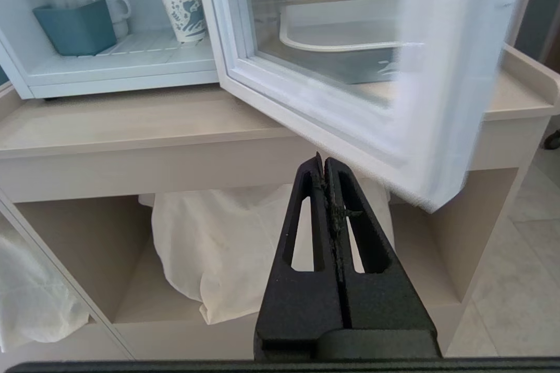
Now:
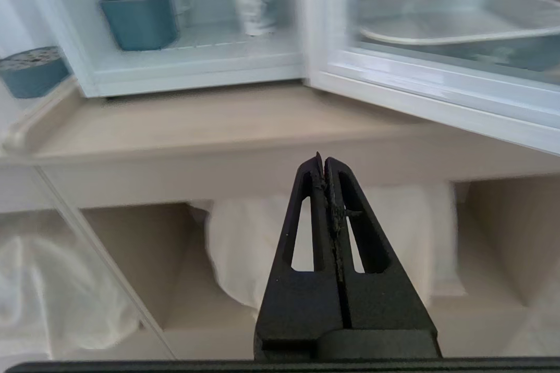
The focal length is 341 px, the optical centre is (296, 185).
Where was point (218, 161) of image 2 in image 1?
[135, 158]
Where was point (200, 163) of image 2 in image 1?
[118, 159]
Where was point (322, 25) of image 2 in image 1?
[226, 33]
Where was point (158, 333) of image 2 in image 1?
[108, 325]
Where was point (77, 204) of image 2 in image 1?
[12, 198]
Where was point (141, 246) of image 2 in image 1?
[89, 241]
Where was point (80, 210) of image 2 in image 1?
[14, 204]
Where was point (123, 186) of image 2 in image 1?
[51, 181]
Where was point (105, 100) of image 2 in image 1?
[43, 101]
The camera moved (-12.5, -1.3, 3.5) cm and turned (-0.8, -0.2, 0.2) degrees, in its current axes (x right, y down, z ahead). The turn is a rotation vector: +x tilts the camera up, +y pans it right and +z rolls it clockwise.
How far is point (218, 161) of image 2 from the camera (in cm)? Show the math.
In image 1: (135, 158)
Lens distortion: small
With the camera's turn undone = (135, 158) rotated by (0.8, 0.2, -0.2) degrees = (136, 154)
Shift in x = 136 - 218 = -82 px
Pixels from centre = 136 - 296 = -160 px
Depth = (focal length * move right - pixels from centre * move ahead) / shift = (341 * (-12.5) - (-160) * 3.5) / (-82) = (-4262.5 - (-560)) / (-82) = -3702.5 / (-82) = 45.2 cm
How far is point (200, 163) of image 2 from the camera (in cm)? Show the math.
In image 1: (118, 159)
Lens distortion: small
With the camera's turn undone = (118, 159) rotated by (0.8, 0.2, -0.2) degrees = (119, 155)
Shift in x = 119 - 200 = -81 px
Pixels from centre = 119 - 296 = -177 px
Depth = (focal length * move right - pixels from centre * move ahead) / shift = (341 * (-12.5) - (-177) * 3.5) / (-81) = (-4262.5 - (-619.5)) / (-81) = -3643 / (-81) = 45.0 cm
